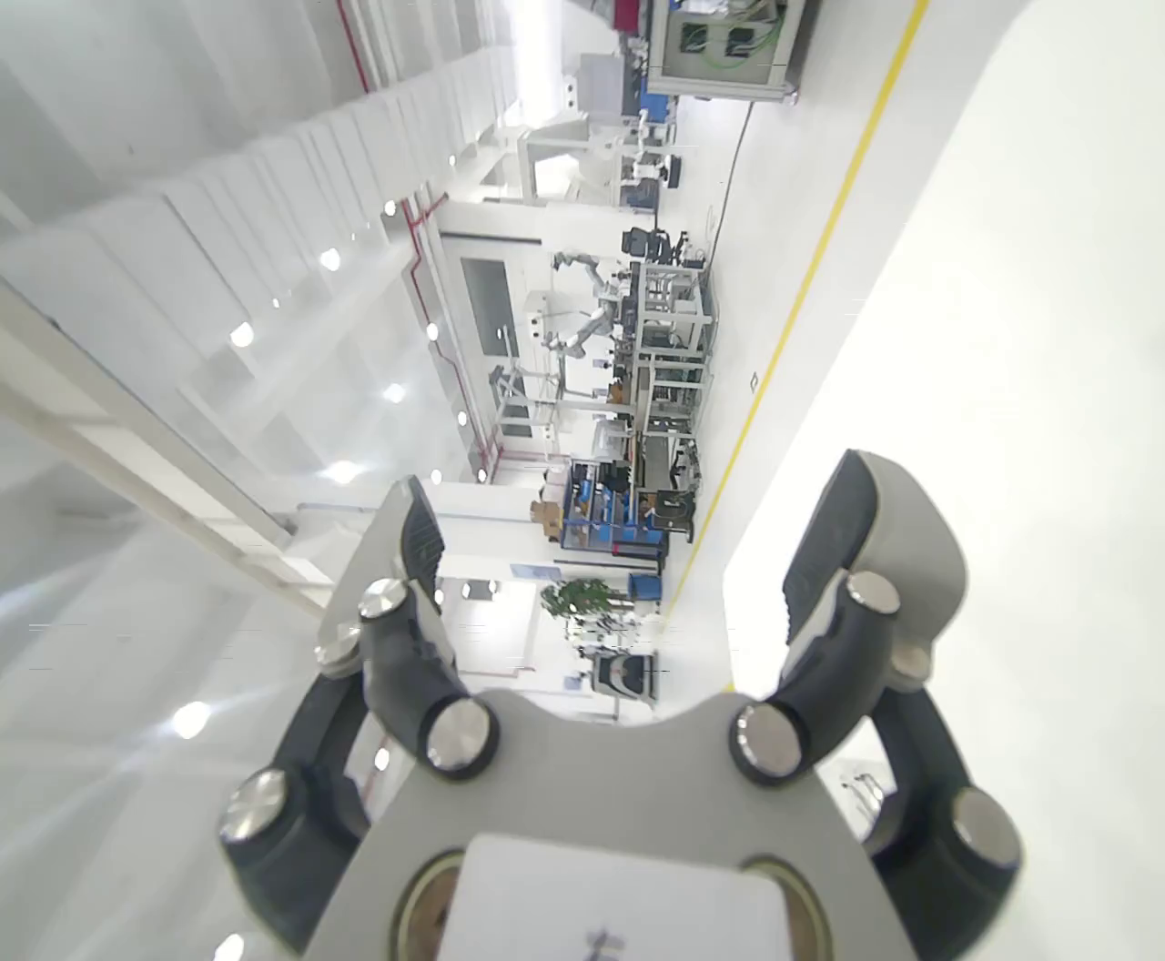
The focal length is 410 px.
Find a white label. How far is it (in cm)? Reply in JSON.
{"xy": [528, 899], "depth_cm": 4.2}
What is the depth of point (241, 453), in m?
3.152
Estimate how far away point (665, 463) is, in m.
4.925
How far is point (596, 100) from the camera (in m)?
4.979
